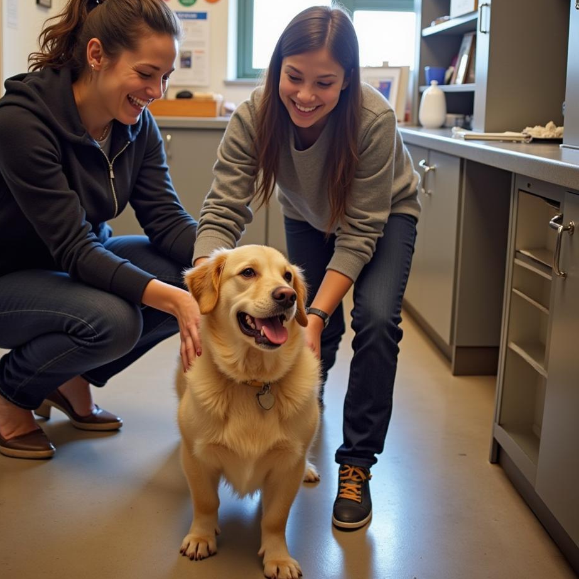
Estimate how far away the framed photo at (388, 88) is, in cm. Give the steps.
Opposite edges: (400, 66), (400, 122)
Actual size ≈ 32.7 cm
Size in pixels = 122 - 66 = 56 px
Focal length ≈ 780 px
Depth = focal length · actual size / size in pixels = 780 · 32.7 / 56 = 455.5 cm
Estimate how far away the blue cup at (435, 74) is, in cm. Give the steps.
Opposite edges: (424, 75), (445, 75)
Actual size ≈ 10.5 cm
Size in pixels = 445 - 424 = 21 px
Depth = focal length · actual size / size in pixels = 780 · 10.5 / 21 = 390.0 cm
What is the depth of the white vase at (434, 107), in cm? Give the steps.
Opposite edges: (432, 80), (432, 128)
Actual size ≈ 23.2 cm
Size in pixels = 128 - 80 = 48 px
Depth = focal length · actual size / size in pixels = 780 · 23.2 / 48 = 377.0 cm
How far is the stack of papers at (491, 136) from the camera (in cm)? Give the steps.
Opposite edges: (451, 133), (531, 138)
Actual size ≈ 26.5 cm
Size in pixels = √((531 - 451)² + (138 - 133)²) = 80 px
Depth = focal length · actual size / size in pixels = 780 · 26.5 / 80 = 258.4 cm
